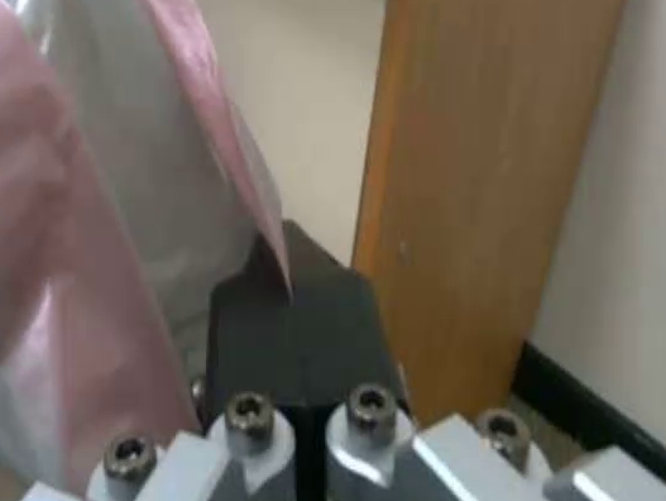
In this image, the depth of point column 517, row 27 is roughly 41.0cm.
Seen from the camera, point column 568, row 263 lies at a depth of 67.3cm.
The vector from point column 293, row 139 to point column 517, row 27 has a length of 15.4cm.
Of the two, point column 293, row 139 and point column 594, row 152, the one nearest the camera is point column 293, row 139.
In this image, the depth of point column 564, row 309 is roughly 69.1cm.
As far as I can tell, point column 440, row 314 is 49.6cm from the camera.
The distance between the lens and point column 296, row 23 is 35.7cm.
Straight-line distance, point column 296, row 23 to point column 564, row 309: 44.7cm.
